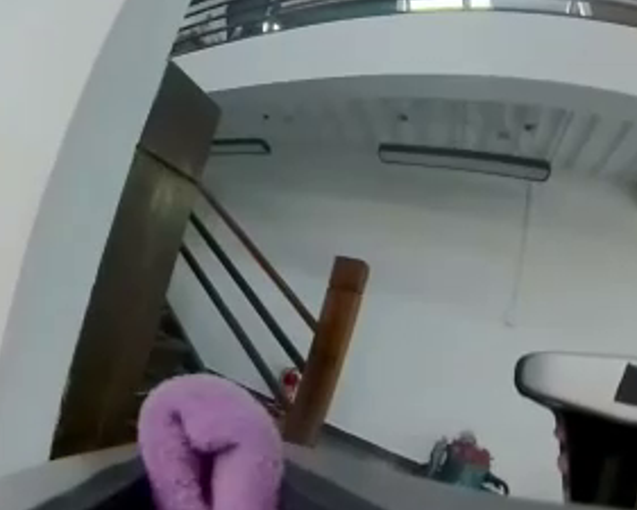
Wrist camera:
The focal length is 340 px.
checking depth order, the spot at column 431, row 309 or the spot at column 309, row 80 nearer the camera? the spot at column 309, row 80
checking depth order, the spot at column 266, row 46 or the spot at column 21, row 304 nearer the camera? the spot at column 21, row 304
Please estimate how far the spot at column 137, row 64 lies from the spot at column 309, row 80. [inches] 72.3 inches
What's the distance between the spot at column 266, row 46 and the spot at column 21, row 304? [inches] 95.4 inches
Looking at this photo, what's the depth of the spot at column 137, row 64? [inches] 14.5 inches
